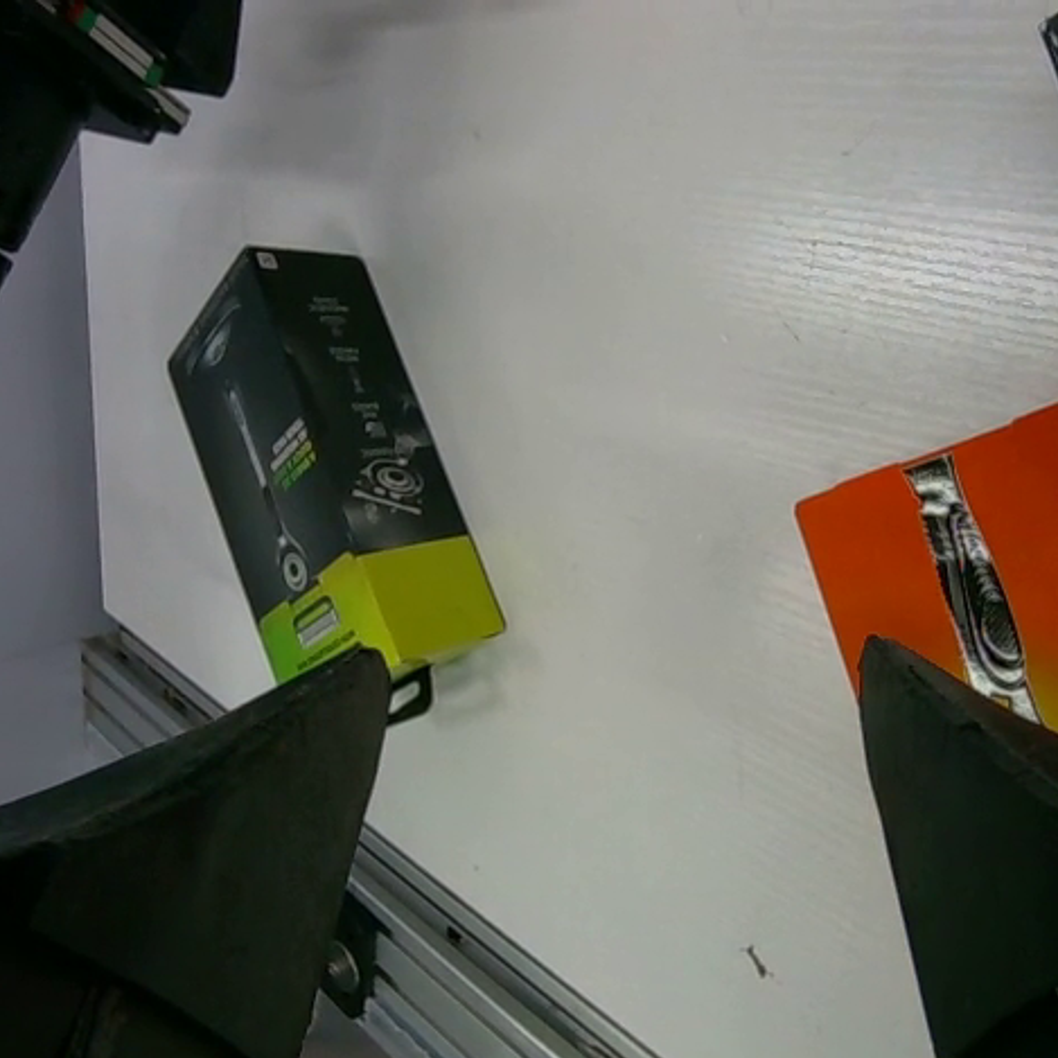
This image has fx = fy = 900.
Q1. Give the true size of the black-and-lime-green razor box seen at 355,553 along its longest axis. I need it in centimeters. Number only.
A1. 17.6

Q2. Camera-to-orange cardboard Gillette razor box seen at 1045,558 range (centimeters)? Number only.
A2. 20.8

Q3. How far is the black-and-lime-green razor box seen at 355,553 from me, looking through this camera (centimeters)? Number only.
A3. 33.3

